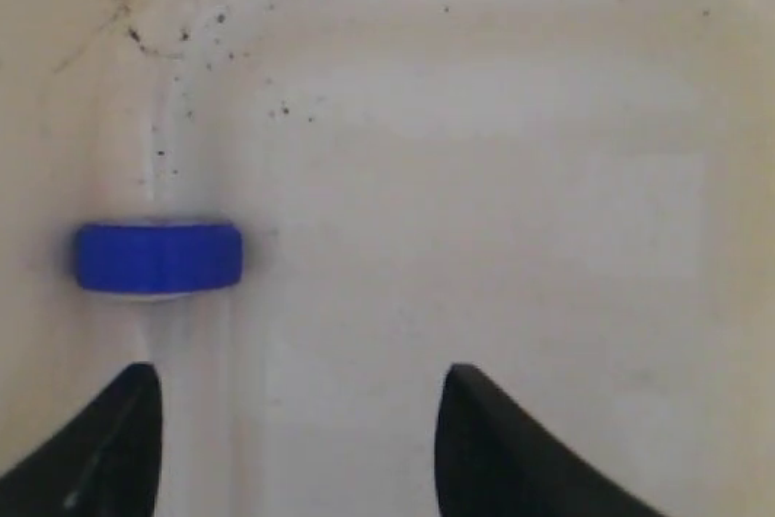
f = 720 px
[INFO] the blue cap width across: 14 mm.
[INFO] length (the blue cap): 34 mm.
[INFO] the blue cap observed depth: 139 mm.
